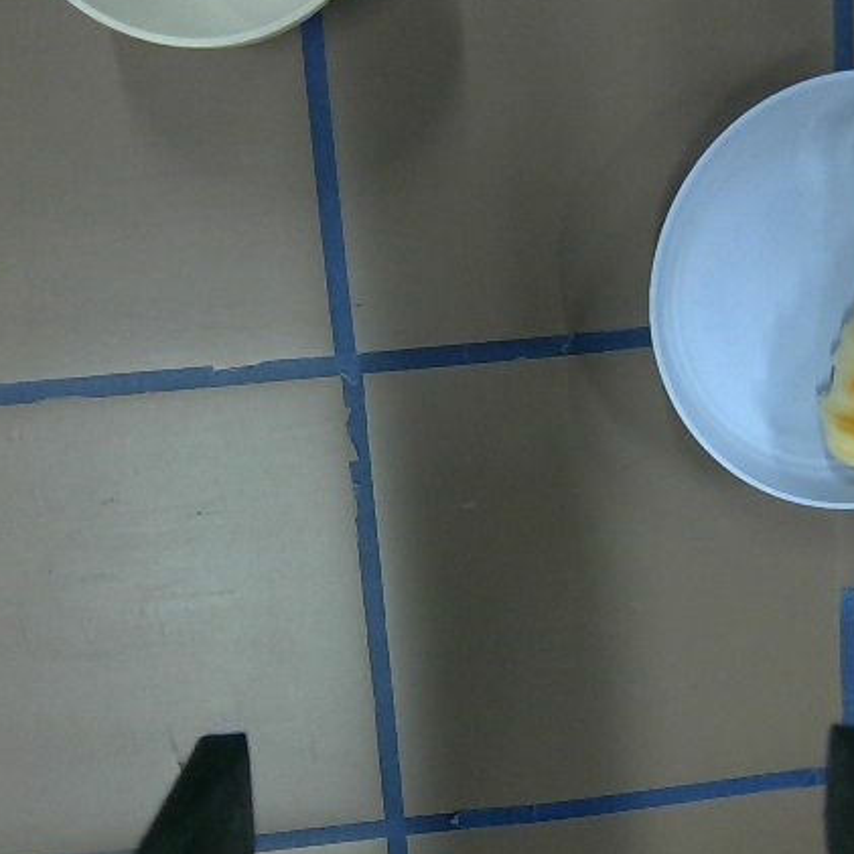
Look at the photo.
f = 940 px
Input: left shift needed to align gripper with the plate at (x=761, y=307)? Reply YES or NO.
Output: NO.
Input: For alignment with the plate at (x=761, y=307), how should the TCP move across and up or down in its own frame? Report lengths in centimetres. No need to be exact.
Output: 13 cm to the right, 7 cm up.
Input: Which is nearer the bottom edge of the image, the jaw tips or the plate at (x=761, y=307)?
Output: The jaw tips.
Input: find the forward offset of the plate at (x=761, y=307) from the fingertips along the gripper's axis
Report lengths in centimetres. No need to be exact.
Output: Approximately 30 cm.
